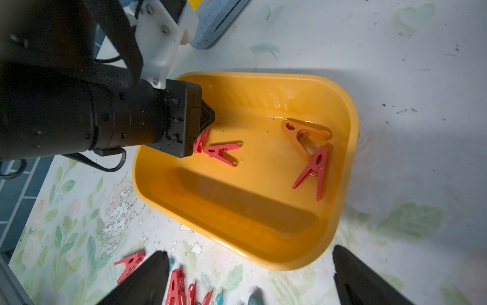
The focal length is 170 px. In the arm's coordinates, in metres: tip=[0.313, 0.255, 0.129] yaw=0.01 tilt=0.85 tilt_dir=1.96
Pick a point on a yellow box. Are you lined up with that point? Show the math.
Yellow box: at (263, 216)
Spot straight below the gripper: (284, 235)
Offset right in the picture ≈ -0.025 m
Offset up in the picture ≈ 0.020 m
Picture right, in the arm's axes = (cos(yaw), sin(yaw)) = (cos(0.01), sin(0.01)) = (1.000, 0.010)
Picture up, in the arm's axes = (-sin(yaw), cos(yaw)) = (-0.010, 1.000)
Move = offset right × picture right + offset up × picture up = -0.025 × (1.000, 0.010) + 0.020 × (-0.010, 1.000) = (-0.025, 0.020) m
Target = tip + move = (0.313, 0.255) + (-0.025, 0.020) = (0.288, 0.275) m
Length of the move = √((-0.025)² + 0.020²) = 0.032 m
Lined up (within 0.02 m)? 0.032 ≥ 0.02, so no
